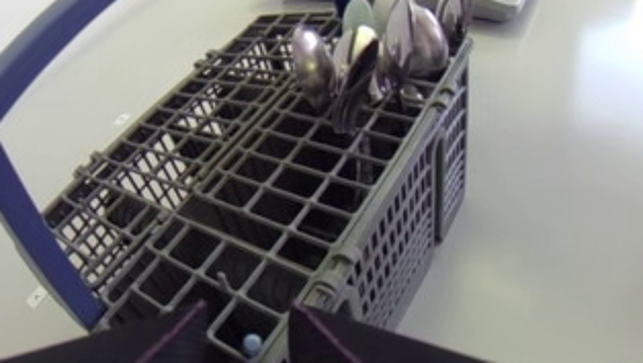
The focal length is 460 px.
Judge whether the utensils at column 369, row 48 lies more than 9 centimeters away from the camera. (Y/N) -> Y.
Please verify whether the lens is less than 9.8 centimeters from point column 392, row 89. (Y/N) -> N.
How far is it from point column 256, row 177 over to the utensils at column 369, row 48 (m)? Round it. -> 0.08
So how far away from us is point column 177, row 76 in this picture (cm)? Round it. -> 52
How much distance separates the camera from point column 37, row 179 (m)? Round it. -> 0.44
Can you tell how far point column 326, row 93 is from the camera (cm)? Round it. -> 20
